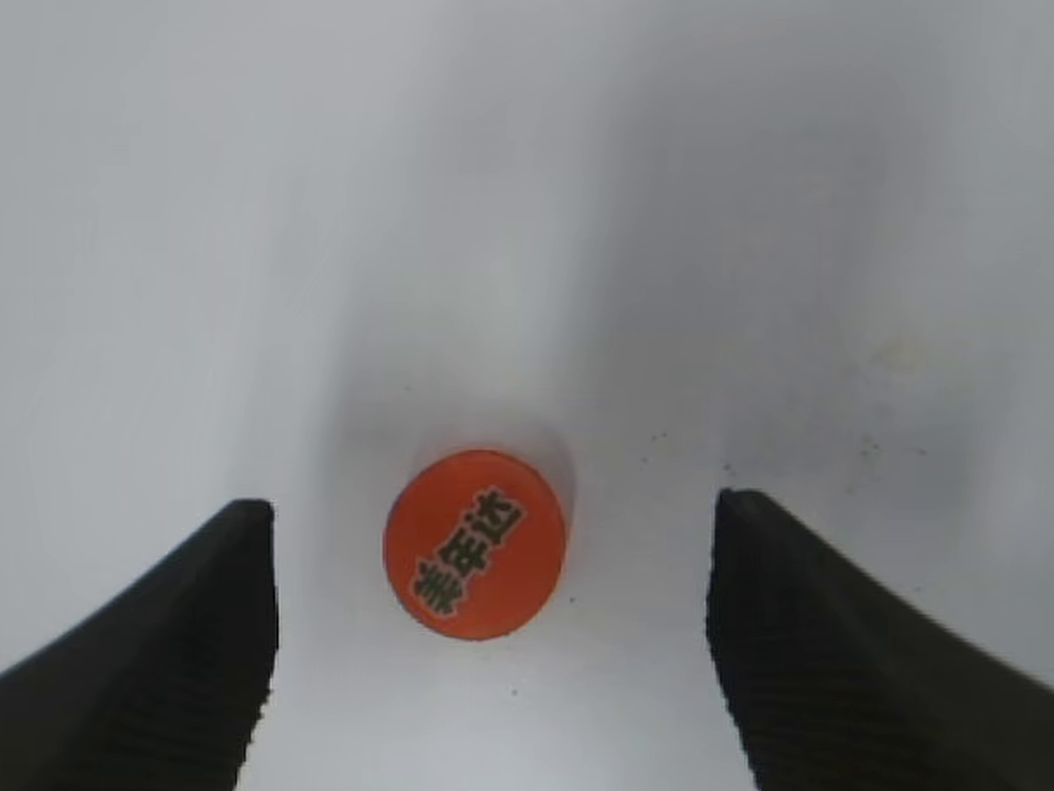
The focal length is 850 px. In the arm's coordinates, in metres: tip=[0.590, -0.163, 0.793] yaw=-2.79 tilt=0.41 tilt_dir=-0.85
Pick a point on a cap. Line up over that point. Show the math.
Cap: pixel (475, 542)
Spot straight below the gripper: (511, 531)
Error right in the image ≈ -0.006 m
Error up in the image ≈ -0.001 m
Image right, in the arm's axes = (cos(yaw), sin(yaw)) = (cos(-2.79), sin(-2.79)) = (-0.939, -0.344)
Image up, in the arm's axes = (-sin(yaw), cos(yaw)) = (0.344, -0.939)
Move = error right × image right + error up × image up = -0.006 × (-0.939, -0.344) + (-0.001) × (0.344, -0.939) = (0.005, 0.003) m
New position = tip + move = (0.590, -0.163) + (0.005, 0.003) = (0.595, -0.160) m
Distance to move = √(0.005² + 0.003²) = 0.006 m
Already lined up (within 0.02 m)? 0.006 < 0.02, so yes
